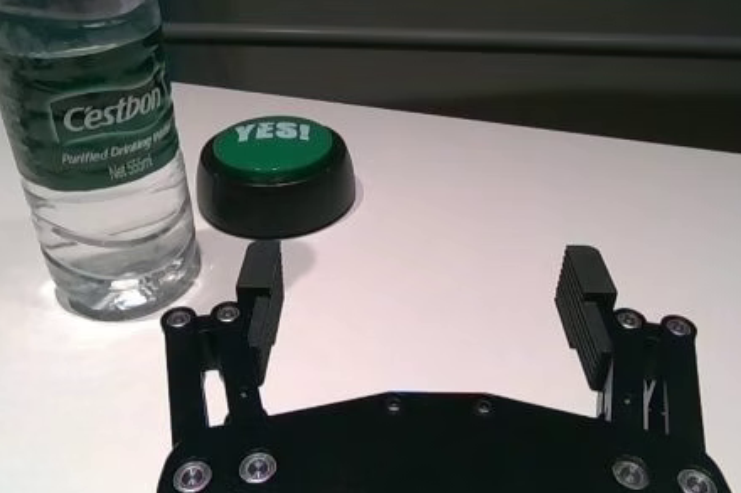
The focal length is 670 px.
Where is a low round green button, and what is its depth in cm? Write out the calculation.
Location: (282, 147)
Opposite edges: (213, 148), (330, 148)
Apparent span = 330 - 213 = 117 px
True span ≈ 5.9 cm
Depth = focal length × true span / apparent span = 670 × 5.9 / 117 = 33.8 cm
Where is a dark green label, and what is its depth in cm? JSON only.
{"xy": [88, 118], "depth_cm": 22.7}
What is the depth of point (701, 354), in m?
0.258
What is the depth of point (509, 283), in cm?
29.5
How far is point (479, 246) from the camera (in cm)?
31.9
